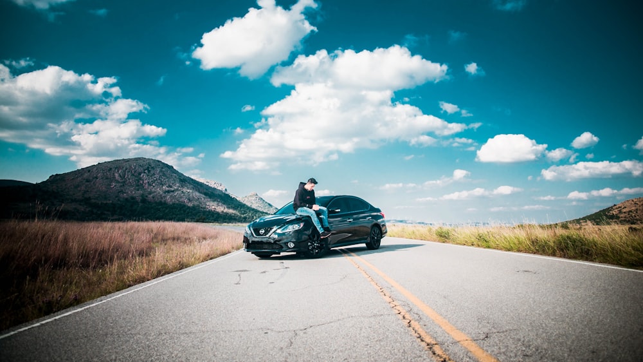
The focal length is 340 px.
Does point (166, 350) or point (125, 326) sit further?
point (125, 326)

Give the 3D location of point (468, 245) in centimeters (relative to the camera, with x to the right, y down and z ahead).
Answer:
(607, 264, 1409)

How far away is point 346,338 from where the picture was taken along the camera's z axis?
10.2ft

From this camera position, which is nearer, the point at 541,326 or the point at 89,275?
the point at 541,326

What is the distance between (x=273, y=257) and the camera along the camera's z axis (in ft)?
34.9

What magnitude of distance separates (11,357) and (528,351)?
4.22 m

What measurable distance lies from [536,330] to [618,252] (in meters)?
6.49

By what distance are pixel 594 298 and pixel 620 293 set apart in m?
0.56

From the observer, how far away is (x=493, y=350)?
2.71 metres

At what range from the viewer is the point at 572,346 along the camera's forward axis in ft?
8.97

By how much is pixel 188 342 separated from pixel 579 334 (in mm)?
3503

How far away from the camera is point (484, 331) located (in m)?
3.19

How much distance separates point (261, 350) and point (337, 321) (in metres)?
1.02

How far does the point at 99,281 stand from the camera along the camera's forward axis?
681 centimetres

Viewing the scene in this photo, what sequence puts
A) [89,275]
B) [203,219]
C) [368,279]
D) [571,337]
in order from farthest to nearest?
[203,219], [89,275], [368,279], [571,337]

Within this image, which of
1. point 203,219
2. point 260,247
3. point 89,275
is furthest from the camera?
point 203,219

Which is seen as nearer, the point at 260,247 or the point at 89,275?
the point at 89,275

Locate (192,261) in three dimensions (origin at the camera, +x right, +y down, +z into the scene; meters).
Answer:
(-3.69, 2.31, 9.77)

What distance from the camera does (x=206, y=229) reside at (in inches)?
1097

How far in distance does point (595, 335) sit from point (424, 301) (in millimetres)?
1830

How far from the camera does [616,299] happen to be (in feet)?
13.6

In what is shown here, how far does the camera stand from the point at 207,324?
12.1ft

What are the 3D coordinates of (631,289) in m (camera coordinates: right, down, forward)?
(4.26, 1.49, 4.69)
